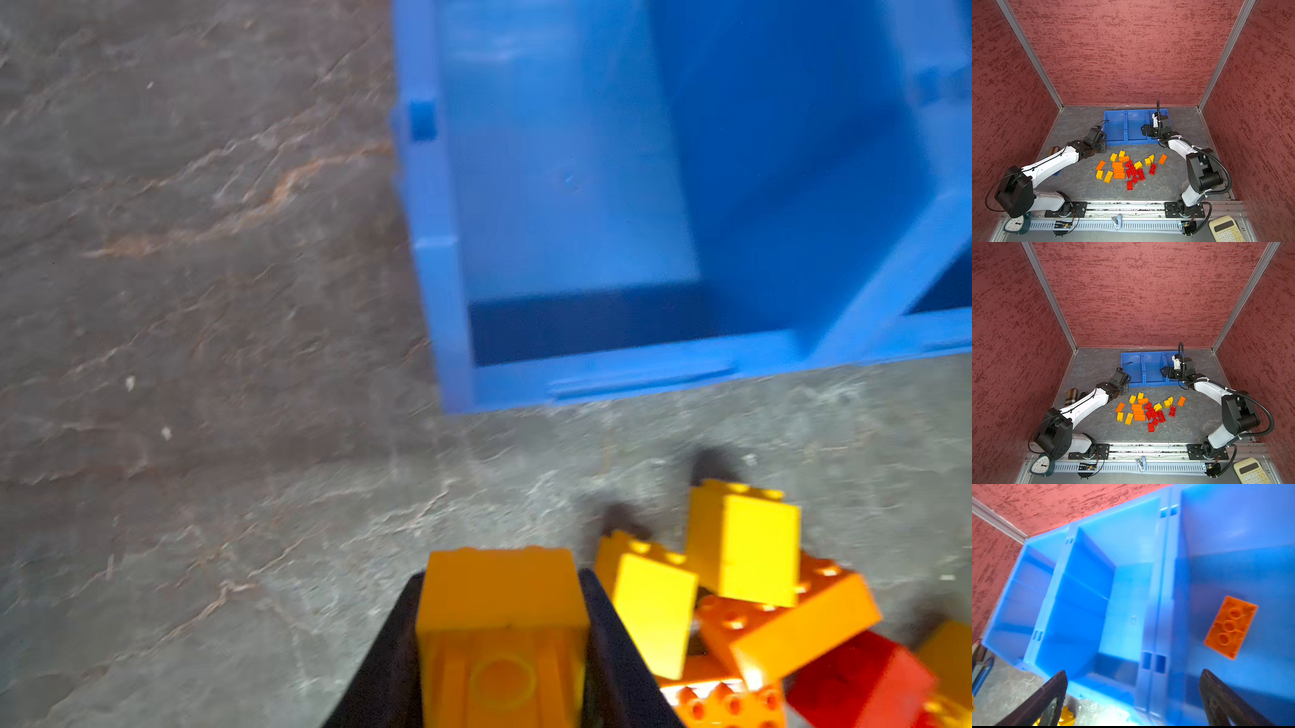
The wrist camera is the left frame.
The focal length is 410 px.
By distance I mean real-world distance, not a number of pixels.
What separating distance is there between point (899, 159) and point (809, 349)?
6.6cm

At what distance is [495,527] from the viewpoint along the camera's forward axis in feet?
0.648

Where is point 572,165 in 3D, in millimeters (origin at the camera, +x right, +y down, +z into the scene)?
(48, -101, 221)

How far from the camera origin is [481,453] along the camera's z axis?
20.2 cm

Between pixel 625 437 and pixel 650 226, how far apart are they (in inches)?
4.17

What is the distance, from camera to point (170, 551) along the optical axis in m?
0.193

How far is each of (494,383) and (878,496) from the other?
21.5 centimetres

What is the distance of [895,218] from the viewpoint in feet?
0.382

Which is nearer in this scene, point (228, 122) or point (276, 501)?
point (276, 501)

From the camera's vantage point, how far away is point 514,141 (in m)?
0.223

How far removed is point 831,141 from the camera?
0.132 meters

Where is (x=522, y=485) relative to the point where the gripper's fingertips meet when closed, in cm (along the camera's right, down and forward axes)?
(1.6, 0.5, 10.6)

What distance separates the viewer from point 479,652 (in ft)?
0.237

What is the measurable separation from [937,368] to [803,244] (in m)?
0.151

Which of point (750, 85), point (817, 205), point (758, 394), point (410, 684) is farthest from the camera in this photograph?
point (758, 394)

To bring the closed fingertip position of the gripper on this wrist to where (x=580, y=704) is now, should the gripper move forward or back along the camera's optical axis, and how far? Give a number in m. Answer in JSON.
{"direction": "back", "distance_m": 0.022}

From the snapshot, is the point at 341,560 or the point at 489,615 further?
the point at 341,560

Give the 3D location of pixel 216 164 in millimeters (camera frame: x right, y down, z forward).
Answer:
(-141, -99, 221)

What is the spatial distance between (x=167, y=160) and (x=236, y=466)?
0.506 feet

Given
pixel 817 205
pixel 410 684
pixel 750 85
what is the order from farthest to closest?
pixel 750 85
pixel 817 205
pixel 410 684

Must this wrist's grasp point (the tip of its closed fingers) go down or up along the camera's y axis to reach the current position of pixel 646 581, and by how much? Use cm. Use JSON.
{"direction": "down", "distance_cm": 3.5}

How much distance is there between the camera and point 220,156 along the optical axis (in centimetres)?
22.1

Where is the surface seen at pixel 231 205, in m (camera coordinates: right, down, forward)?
(-0.132, -0.077, 0.218)

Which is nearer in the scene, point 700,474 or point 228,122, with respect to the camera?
point 700,474

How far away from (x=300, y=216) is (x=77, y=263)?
109 mm

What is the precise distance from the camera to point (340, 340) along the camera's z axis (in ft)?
0.685

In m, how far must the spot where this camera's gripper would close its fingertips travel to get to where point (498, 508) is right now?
0.105
